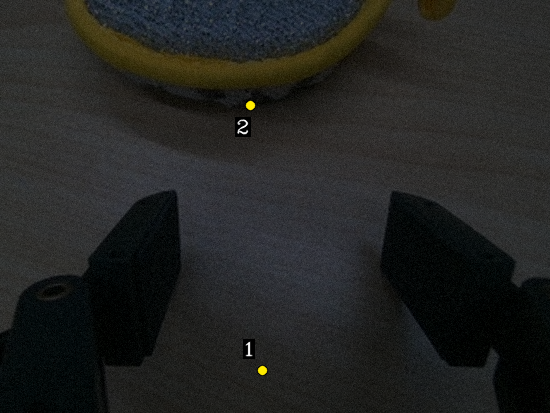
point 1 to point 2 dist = 0.088m
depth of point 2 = 0.135m
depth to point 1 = 0.093m
